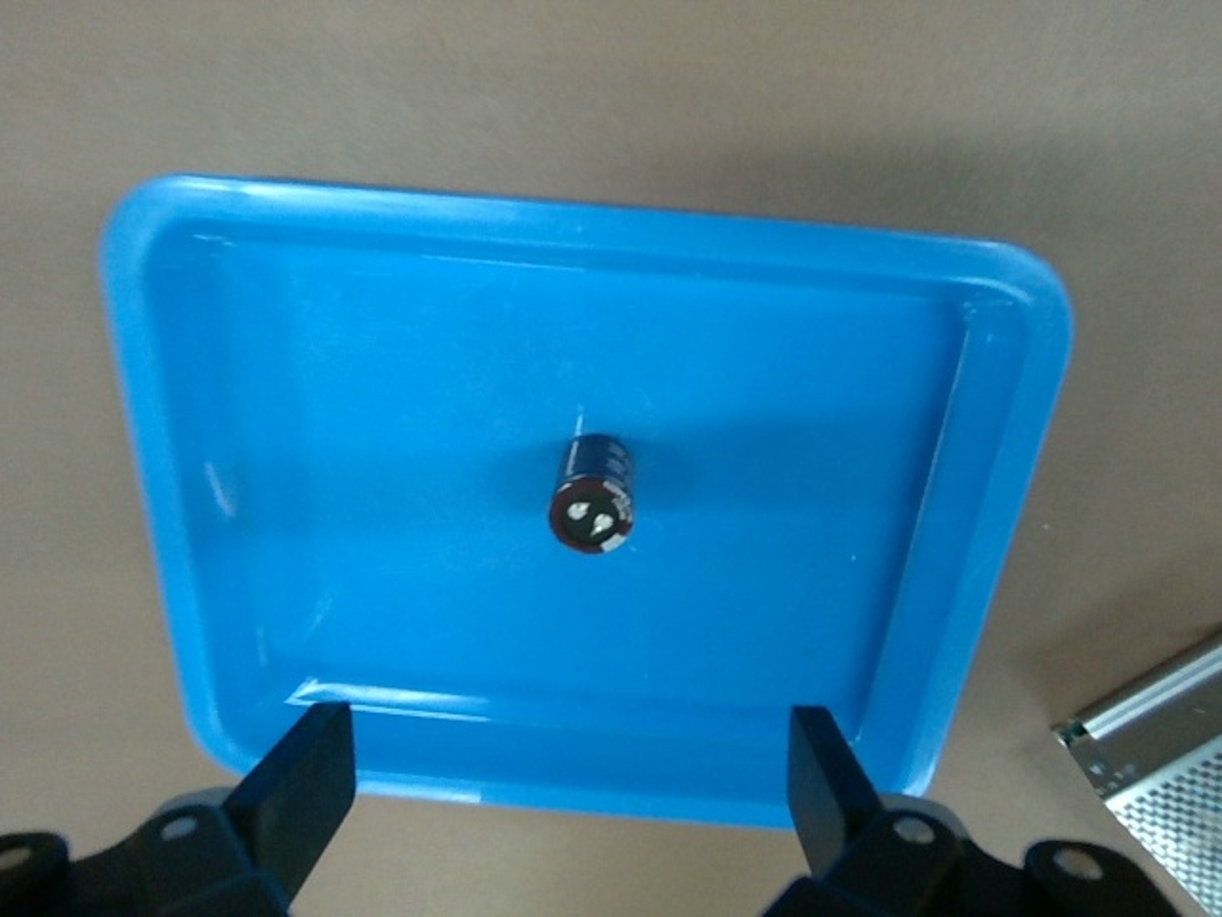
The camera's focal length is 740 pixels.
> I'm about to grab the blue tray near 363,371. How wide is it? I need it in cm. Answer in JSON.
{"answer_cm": 33.2}
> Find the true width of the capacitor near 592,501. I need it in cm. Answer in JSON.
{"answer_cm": 2.6}
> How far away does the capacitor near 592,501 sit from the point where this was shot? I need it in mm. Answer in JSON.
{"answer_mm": 257}
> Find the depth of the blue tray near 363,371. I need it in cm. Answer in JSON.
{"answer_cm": 29.0}
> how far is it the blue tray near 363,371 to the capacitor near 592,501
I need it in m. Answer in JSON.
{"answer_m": 0.109}
